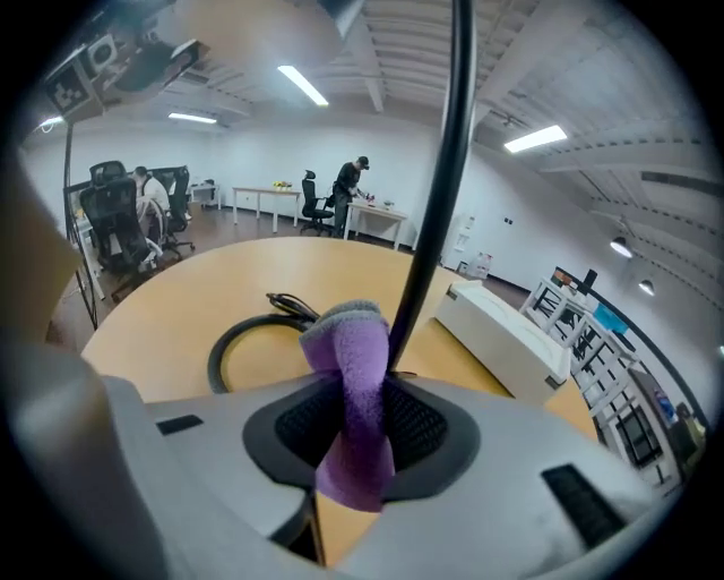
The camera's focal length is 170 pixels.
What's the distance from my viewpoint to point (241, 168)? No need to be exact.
132 inches or so.
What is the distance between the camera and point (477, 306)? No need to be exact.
That's 10 inches.
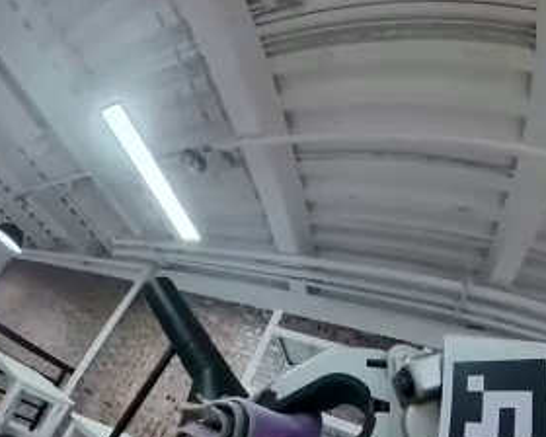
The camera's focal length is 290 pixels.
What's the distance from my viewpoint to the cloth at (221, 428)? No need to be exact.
6 inches or so.
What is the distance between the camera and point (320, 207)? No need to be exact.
That's 98 inches.
